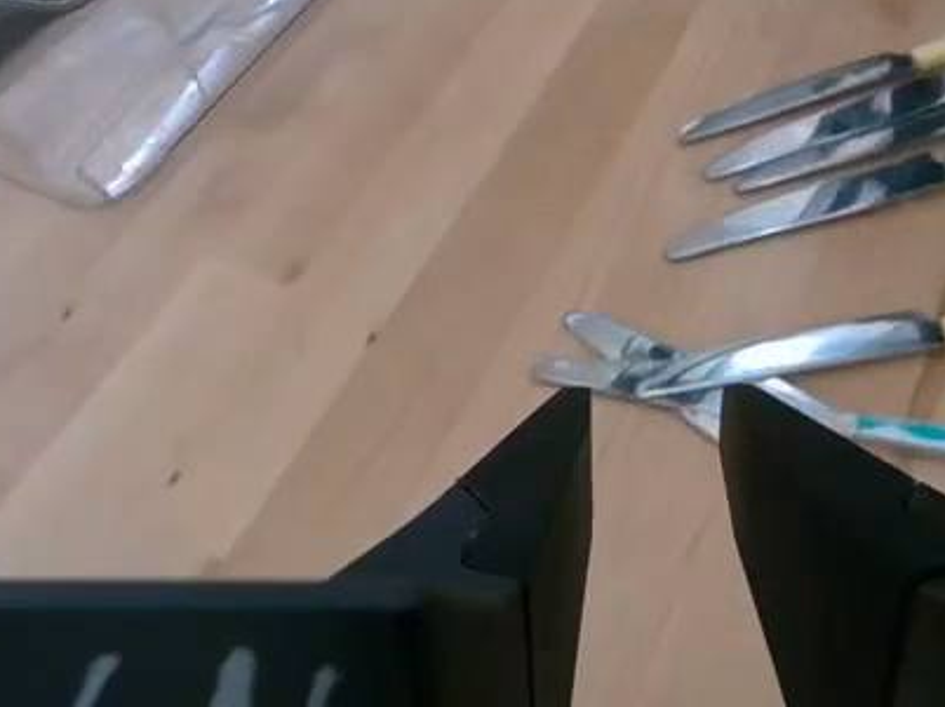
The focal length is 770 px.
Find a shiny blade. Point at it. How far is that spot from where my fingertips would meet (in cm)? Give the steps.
Where the fingertips would meet: at (650, 424), depth ≈ 11.0 cm
Shiny blade: at (873, 71), depth ≈ 33.1 cm
Ahead = object depth − fingertip depth = 33.1 − 11.0 = 22.1 cm
Right of the fingertips ≈ 11.8 cm
Down from the fingertips ≈ -11.5 cm
Straight-line distance = √(ahead² + right² + down²) = √(22.1² + 11.8² + (-11.5)²) = 27.6 cm
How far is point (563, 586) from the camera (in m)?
0.074
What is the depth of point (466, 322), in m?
0.293
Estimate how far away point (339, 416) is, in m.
0.278
